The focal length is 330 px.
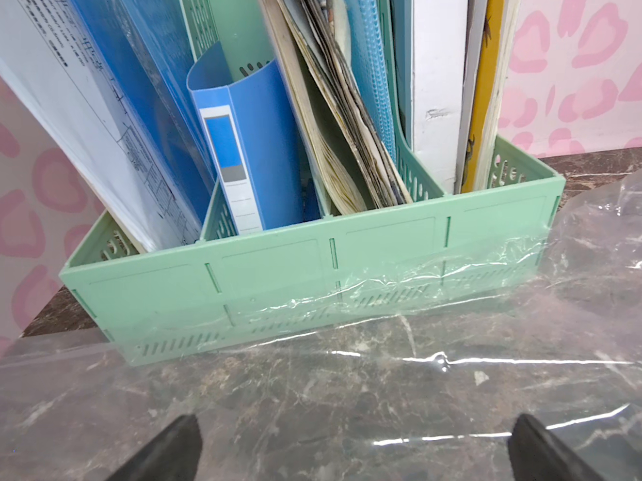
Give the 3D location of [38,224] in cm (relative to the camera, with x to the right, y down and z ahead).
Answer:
(-30.5, -1.6, 39.0)

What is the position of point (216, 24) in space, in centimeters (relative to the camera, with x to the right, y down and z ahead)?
(-10.9, -21.8, 36.8)

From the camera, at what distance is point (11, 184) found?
0.37 meters

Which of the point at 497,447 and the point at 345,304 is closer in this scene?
the point at 497,447

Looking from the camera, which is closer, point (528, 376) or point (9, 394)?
point (528, 376)

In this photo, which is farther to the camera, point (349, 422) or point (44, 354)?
point (44, 354)

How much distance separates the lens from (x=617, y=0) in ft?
1.10

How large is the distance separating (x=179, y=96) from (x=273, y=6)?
11.0cm

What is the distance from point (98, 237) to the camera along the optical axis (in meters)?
0.24

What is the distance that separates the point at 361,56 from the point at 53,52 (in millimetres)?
164

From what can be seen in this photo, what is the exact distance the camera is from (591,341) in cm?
21.1

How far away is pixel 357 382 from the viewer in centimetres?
21.6

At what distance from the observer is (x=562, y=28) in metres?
0.35

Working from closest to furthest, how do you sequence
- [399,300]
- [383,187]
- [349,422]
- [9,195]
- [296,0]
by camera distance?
[296,0], [349,422], [383,187], [399,300], [9,195]

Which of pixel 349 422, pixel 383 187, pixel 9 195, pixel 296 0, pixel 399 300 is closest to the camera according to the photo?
pixel 296 0

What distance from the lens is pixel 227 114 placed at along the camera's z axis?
185mm

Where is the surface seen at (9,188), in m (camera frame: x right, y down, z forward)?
(-0.314, -0.050, 0.368)

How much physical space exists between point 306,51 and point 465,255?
0.539ft

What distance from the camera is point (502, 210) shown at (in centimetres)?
21.2

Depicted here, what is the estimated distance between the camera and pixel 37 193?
1.293 ft

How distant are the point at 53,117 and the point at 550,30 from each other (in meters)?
0.47

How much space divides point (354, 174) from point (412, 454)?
16.9 centimetres

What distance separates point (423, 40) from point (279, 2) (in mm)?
114
